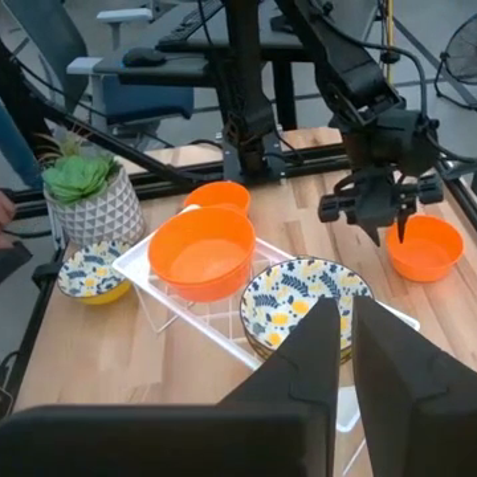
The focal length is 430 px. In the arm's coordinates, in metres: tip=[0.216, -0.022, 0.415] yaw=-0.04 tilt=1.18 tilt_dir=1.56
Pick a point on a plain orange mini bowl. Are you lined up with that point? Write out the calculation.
Plain orange mini bowl: pixel (204, 240)
Spot straight below the gripper: below the picture
Gap right in the picture ≈ -0.153 m
Gap up in the picture ≈ 0.320 m
Picture right, in the arm's axes = (cos(yaw), sin(yaw)) = (cos(-0.04), sin(-0.04)) = (0.999, -0.040)
Picture up, in the arm's axes = (-sin(yaw), cos(yaw)) = (0.040, 0.999)
Move = gap right * picture right + gap up * picture up = -0.153 * (0.999, -0.040) + 0.320 * (0.040, 0.999) = (-0.140, 0.326) m
Target = tip + move = (0.216, -0.022) + (-0.140, 0.326) = (0.076, 0.304) m
Distance to move = sqrt((-0.140)^2 + 0.326^2) = 0.355 m
Lined up (within 0.02 m)? 0.355 >= 0.02, so no
